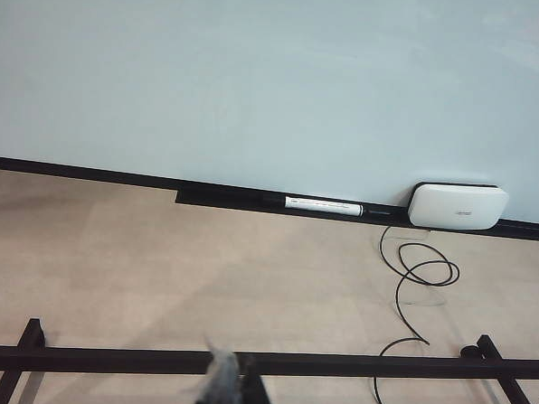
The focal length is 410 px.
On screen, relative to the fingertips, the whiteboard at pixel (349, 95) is higher.
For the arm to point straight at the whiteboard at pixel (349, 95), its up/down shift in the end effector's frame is 4 centimeters down.
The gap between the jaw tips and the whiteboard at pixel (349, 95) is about 43 centimeters.
